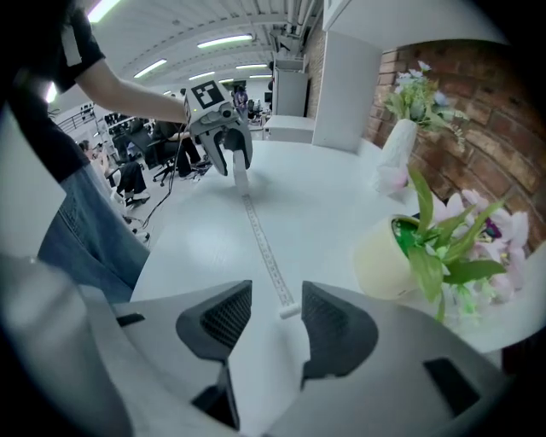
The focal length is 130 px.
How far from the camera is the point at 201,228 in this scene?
0.20 meters

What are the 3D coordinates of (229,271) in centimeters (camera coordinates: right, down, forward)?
(-6.2, 7.0, 16.1)

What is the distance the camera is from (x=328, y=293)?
80mm

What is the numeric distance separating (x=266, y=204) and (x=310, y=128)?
1086 mm

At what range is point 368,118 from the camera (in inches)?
16.09

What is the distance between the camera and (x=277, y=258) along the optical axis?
0.18 meters

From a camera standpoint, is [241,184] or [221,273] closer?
[221,273]

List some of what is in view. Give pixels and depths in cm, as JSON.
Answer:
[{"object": "tape", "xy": [260, 240], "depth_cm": 19.8}]

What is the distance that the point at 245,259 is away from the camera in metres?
0.17

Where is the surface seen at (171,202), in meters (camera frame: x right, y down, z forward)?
(-1.348, -0.220, 1.401)

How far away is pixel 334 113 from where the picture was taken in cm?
42.7

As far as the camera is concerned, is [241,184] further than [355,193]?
No

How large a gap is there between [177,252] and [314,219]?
0.24m

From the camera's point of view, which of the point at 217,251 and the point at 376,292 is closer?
the point at 376,292

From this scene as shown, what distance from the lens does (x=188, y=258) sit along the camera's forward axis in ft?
0.55

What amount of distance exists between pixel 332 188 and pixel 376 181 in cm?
14.4

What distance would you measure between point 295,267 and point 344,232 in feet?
0.37

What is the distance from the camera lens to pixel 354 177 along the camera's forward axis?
13.85 inches
